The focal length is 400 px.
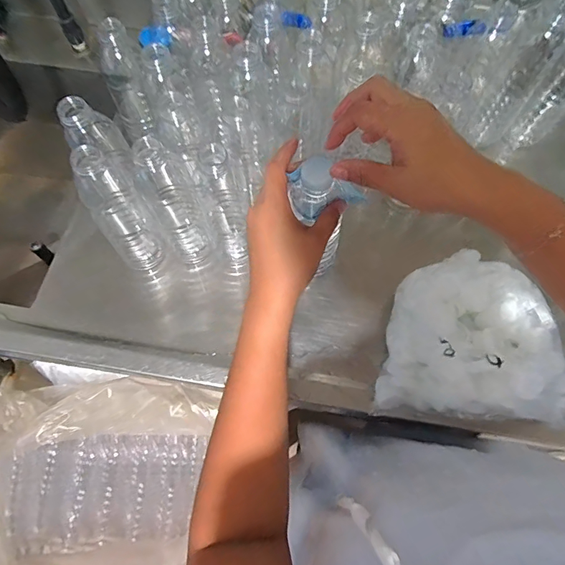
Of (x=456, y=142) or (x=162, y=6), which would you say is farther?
(x=162, y=6)

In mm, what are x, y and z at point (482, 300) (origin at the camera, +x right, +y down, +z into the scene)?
(233, 21, 470)

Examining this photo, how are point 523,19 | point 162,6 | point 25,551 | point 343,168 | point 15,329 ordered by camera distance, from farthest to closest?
point 25,551 → point 523,19 → point 15,329 → point 162,6 → point 343,168

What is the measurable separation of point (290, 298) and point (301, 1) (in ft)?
1.60

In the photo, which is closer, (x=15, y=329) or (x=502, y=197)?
(x=502, y=197)

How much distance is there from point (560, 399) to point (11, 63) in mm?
965

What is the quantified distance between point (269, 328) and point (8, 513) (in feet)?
2.30

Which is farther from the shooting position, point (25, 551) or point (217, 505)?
point (25, 551)

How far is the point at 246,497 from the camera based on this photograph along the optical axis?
321 millimetres

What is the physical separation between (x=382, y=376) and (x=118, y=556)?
0.63 meters

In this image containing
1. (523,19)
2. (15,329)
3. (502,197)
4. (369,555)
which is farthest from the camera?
(523,19)

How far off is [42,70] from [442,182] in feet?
2.47

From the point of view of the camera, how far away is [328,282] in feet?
1.77

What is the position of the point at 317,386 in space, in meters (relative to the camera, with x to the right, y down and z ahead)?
(0.043, 0.126, 0.489)

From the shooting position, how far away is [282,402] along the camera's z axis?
0.35 m

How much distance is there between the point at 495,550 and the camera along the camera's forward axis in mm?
207

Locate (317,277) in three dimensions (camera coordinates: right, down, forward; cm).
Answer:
(4.8, -0.6, 54.0)

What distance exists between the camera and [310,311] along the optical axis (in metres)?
0.53

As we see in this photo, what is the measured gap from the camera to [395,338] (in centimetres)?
45.8

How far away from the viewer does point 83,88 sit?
72.9 centimetres

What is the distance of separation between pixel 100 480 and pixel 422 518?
77.3 centimetres

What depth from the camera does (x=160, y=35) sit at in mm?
478

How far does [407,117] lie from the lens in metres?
0.29
